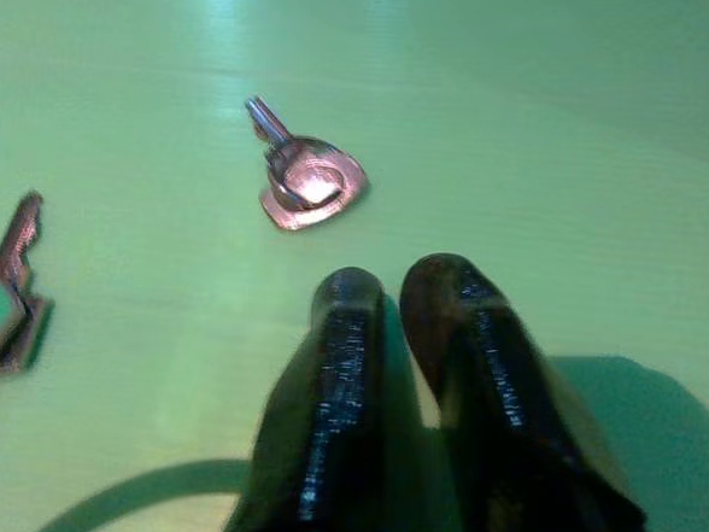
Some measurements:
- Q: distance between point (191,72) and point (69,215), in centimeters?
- ~6 cm.
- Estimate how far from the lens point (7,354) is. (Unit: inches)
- ~4 in.
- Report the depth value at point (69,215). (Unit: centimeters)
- ~13 cm.
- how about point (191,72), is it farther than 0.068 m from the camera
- Yes.
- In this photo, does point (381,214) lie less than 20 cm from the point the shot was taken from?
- Yes.
